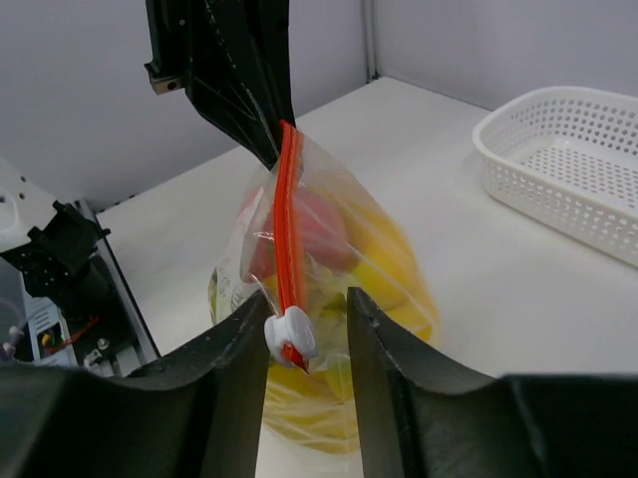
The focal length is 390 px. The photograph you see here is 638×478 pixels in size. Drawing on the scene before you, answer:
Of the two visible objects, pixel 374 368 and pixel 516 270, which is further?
pixel 516 270

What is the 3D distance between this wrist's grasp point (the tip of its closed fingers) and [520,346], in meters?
0.339

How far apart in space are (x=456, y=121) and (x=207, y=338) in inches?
29.30

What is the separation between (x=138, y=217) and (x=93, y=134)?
0.180 metres

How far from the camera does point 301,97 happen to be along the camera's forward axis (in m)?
0.910

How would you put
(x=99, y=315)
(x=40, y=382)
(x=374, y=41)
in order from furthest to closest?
1. (x=374, y=41)
2. (x=99, y=315)
3. (x=40, y=382)

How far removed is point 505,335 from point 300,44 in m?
0.723

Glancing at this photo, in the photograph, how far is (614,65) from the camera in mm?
557

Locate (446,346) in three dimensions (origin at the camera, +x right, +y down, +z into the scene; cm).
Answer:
(13.5, 11.0, 41.3)

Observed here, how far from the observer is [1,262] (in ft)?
2.090

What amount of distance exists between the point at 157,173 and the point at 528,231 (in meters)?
0.689

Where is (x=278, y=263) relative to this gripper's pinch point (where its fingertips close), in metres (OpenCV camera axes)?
(-0.011, -0.012, -0.003)

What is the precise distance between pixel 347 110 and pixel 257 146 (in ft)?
2.163

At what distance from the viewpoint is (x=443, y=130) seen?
0.718 metres

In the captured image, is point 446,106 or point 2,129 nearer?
point 2,129

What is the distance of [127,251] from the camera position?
0.613 m

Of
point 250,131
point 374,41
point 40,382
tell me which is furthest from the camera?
point 374,41

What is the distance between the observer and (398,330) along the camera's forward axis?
10.1 cm

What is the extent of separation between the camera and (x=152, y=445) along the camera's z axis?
4.6 cm

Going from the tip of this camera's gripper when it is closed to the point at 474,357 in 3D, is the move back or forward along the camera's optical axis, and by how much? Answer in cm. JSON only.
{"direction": "forward", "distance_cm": 24.9}

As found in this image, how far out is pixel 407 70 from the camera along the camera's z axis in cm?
88.8

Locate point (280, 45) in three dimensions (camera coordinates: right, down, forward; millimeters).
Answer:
(-20, -104, 204)

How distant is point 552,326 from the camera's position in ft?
1.339

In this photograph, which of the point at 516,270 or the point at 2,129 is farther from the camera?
the point at 2,129

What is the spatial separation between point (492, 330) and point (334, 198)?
0.997 feet

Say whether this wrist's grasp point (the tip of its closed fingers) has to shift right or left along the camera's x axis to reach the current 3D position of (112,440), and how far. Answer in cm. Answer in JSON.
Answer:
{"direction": "left", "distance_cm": 1.6}

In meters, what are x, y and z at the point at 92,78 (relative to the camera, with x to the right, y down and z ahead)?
(-0.384, -0.278, 0.653)
